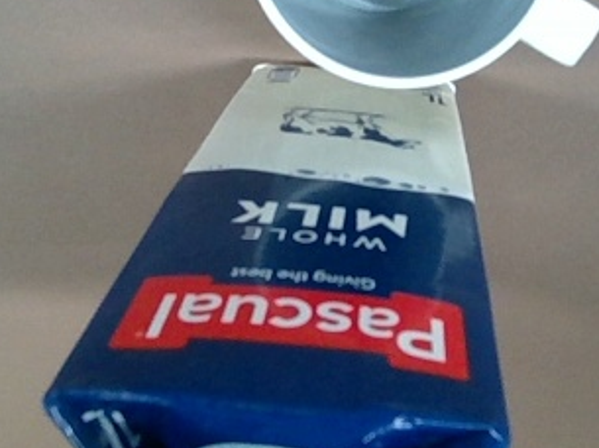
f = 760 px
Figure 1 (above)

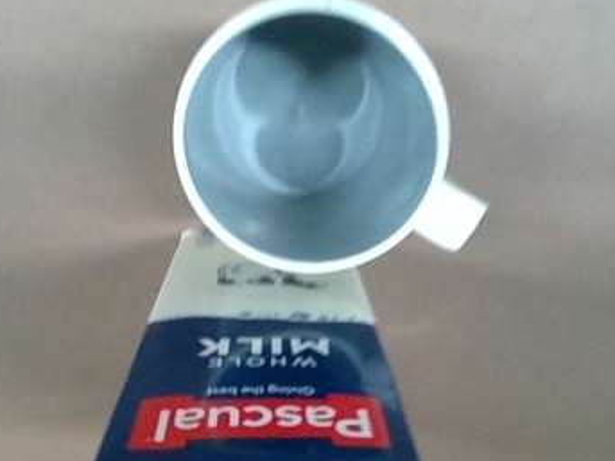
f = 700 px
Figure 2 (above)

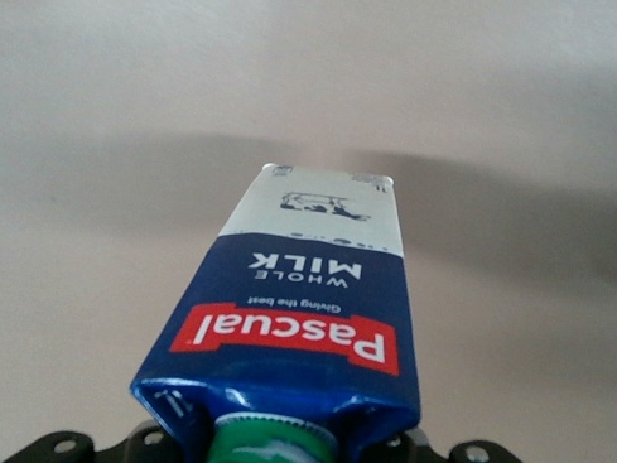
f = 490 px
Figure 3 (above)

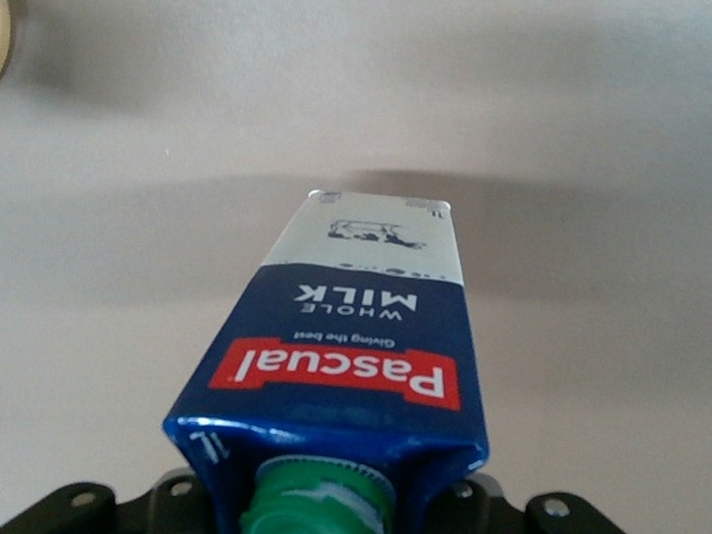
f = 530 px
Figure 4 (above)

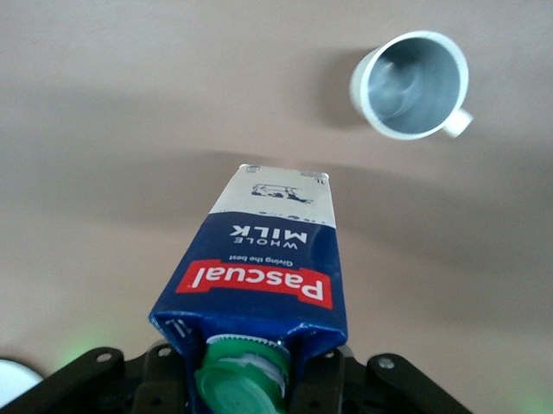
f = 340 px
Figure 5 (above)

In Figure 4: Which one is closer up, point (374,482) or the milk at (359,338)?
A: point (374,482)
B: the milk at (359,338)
A

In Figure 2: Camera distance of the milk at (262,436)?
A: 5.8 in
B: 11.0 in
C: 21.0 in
A

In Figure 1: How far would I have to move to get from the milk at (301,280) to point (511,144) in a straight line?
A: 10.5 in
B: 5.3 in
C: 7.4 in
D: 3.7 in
C

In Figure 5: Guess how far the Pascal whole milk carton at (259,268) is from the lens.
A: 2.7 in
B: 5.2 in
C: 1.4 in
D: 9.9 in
B

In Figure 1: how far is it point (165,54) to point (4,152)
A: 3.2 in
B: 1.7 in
A

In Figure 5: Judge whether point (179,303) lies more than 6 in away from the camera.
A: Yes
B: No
B

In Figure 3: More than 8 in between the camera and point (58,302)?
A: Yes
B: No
A

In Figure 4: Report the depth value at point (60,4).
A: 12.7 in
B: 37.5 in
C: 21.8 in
A

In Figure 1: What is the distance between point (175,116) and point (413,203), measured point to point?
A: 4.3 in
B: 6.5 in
B

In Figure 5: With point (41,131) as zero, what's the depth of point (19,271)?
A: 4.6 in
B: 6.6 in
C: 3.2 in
C

